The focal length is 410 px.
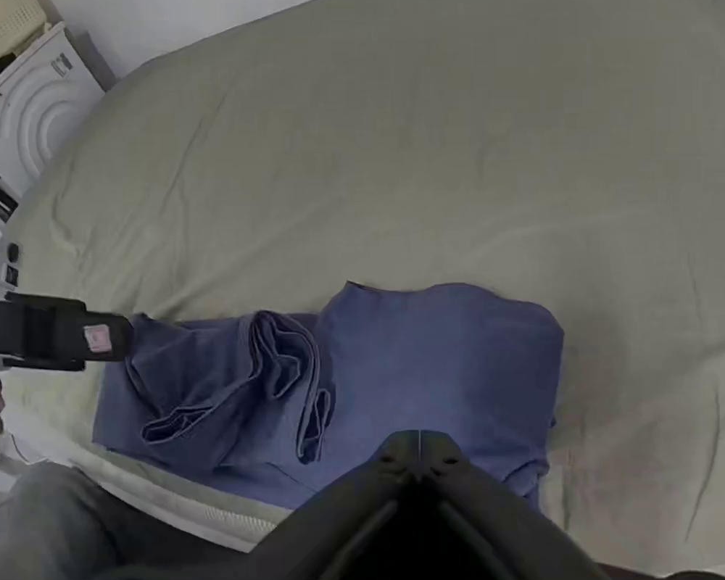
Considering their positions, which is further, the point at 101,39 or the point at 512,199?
the point at 101,39

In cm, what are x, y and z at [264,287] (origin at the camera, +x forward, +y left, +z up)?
(38.6, 9.3, 0.2)

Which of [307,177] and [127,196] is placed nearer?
[307,177]

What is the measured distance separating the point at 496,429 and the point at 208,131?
630 mm

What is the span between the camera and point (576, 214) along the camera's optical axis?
303mm

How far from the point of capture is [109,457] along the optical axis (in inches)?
15.18

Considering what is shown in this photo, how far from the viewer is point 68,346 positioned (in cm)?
25.9

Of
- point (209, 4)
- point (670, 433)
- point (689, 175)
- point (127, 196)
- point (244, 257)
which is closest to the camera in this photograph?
point (670, 433)

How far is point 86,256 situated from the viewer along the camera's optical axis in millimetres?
564

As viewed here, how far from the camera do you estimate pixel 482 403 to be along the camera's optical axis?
20.9 cm

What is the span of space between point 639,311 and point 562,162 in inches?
6.44

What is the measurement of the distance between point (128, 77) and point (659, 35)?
1565mm

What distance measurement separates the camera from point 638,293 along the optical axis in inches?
9.89

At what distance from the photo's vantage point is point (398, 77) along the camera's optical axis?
51.0 centimetres

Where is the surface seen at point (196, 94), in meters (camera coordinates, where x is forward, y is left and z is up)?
(0.763, 0.360, 0.396)

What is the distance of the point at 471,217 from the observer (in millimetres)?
340

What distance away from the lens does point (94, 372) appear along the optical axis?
1.430ft

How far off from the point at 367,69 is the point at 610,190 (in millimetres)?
410

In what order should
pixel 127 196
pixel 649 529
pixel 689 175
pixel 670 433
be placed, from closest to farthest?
pixel 649 529 → pixel 670 433 → pixel 689 175 → pixel 127 196

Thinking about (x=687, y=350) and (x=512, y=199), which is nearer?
(x=687, y=350)

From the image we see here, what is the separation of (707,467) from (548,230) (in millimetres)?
216

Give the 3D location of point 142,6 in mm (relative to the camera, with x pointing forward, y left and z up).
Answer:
(1112, 830, 964)

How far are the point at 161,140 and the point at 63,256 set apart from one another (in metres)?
0.276
